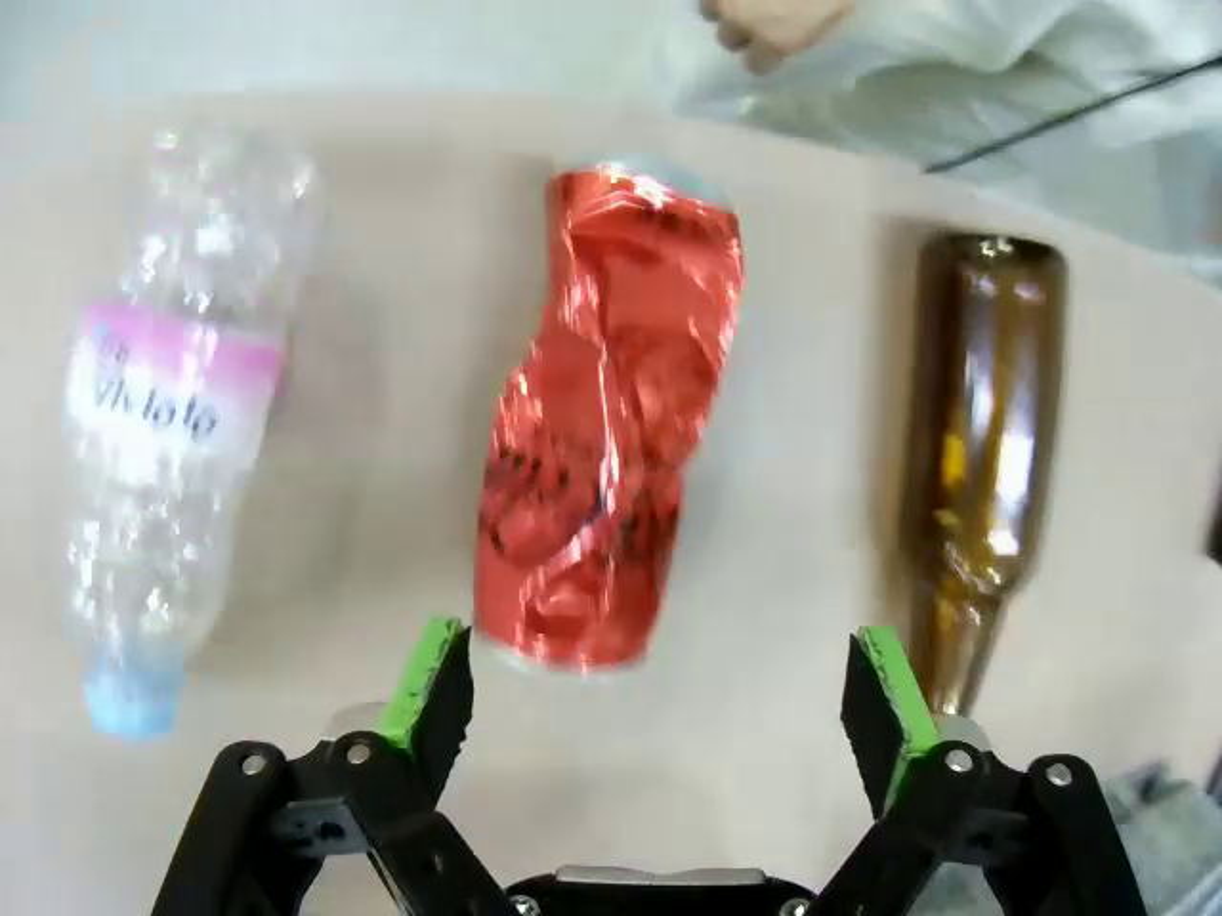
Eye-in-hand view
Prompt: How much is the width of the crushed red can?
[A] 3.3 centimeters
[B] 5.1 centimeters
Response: [B] 5.1 centimeters

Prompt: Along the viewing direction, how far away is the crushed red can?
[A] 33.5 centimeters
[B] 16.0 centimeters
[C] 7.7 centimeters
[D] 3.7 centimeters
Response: [B] 16.0 centimeters

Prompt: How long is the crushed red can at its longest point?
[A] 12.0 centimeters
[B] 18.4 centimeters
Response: [A] 12.0 centimeters

